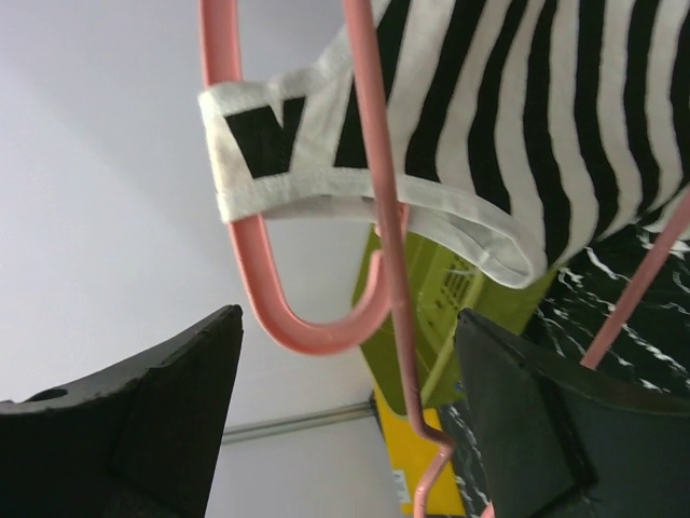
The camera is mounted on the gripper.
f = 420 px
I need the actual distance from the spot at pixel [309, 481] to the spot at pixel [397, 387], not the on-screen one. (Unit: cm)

44.8 cm

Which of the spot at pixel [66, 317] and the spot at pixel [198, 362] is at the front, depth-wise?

the spot at pixel [198, 362]

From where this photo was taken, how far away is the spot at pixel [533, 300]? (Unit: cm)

57.7 cm

